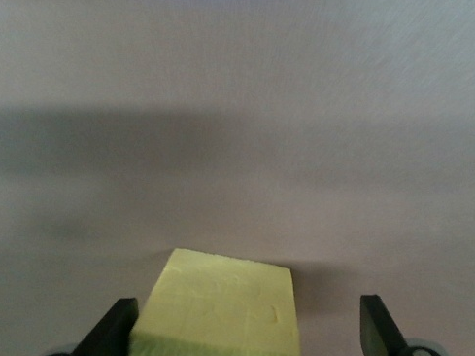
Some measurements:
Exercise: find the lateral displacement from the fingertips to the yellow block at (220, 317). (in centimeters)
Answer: left by 1.0
